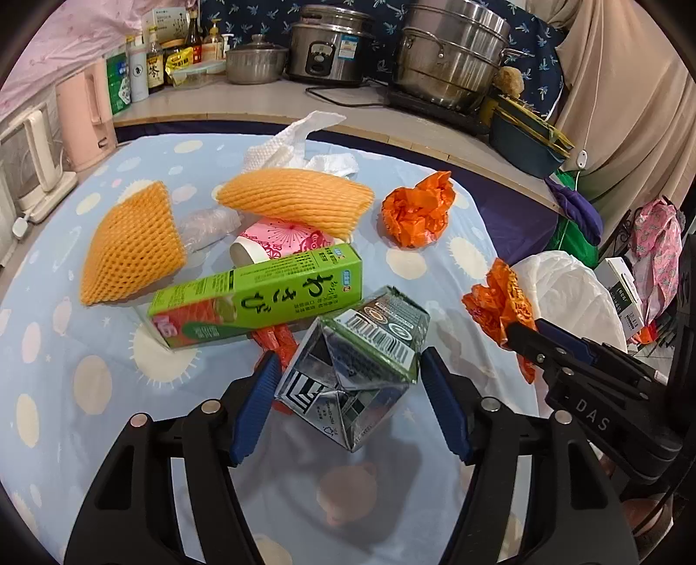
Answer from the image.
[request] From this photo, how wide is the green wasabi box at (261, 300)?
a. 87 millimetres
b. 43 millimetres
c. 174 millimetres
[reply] b.
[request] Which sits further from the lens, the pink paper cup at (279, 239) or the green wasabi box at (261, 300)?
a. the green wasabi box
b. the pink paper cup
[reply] b.
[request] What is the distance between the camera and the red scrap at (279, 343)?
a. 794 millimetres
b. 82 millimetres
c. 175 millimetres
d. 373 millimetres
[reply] c.
